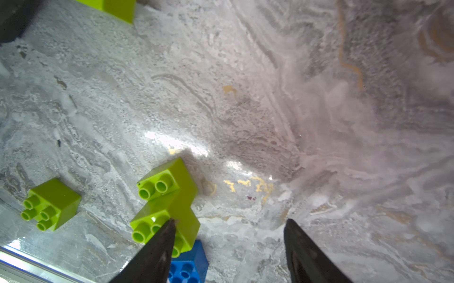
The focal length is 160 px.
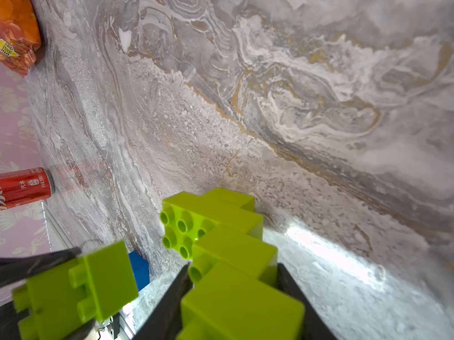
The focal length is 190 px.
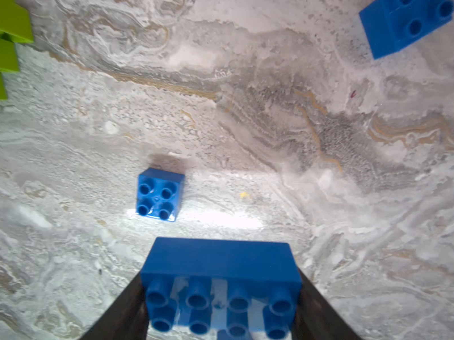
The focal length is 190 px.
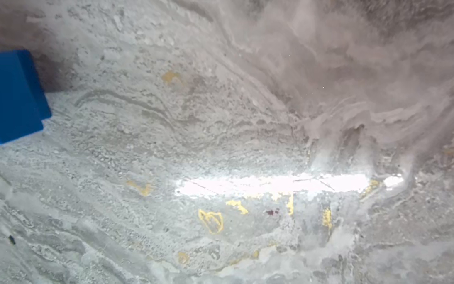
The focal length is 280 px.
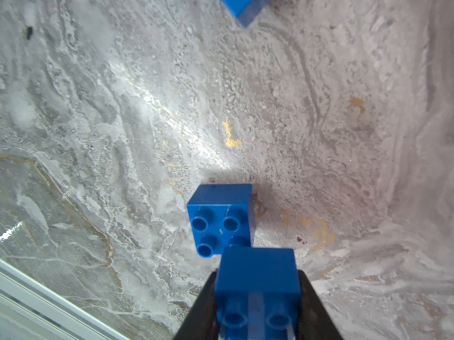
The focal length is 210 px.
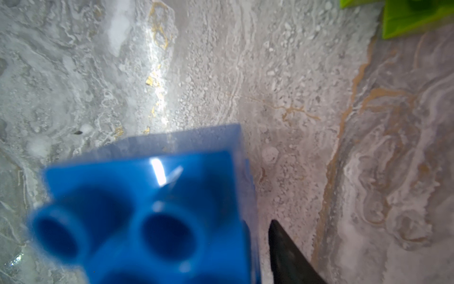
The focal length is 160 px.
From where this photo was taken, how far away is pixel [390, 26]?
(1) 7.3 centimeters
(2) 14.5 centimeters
(1) 7.3 centimeters
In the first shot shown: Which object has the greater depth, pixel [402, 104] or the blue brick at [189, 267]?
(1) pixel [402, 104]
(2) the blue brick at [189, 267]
(2) the blue brick at [189, 267]
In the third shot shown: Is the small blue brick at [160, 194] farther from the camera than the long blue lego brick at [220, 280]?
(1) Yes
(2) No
(1) Yes
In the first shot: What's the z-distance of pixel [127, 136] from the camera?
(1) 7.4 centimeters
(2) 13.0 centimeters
(2) 13.0 centimeters
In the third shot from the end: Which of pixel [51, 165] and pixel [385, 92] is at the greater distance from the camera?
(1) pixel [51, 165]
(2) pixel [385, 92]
(1) pixel [51, 165]
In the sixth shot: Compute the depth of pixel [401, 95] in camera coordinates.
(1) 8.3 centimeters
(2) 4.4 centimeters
(1) 8.3 centimeters
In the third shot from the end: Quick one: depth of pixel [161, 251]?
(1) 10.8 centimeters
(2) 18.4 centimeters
(2) 18.4 centimeters
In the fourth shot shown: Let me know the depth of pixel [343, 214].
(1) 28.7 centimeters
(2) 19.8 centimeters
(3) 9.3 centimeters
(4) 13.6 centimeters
(4) 13.6 centimeters
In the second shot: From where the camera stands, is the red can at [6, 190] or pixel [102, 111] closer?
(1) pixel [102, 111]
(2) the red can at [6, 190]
(1) pixel [102, 111]
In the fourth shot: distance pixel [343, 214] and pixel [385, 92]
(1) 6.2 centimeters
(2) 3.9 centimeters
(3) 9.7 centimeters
(1) 6.2 centimeters
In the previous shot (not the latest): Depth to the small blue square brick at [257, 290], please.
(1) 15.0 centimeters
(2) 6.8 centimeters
(2) 6.8 centimeters
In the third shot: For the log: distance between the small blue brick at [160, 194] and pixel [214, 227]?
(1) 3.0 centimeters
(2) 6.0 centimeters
(2) 6.0 centimeters
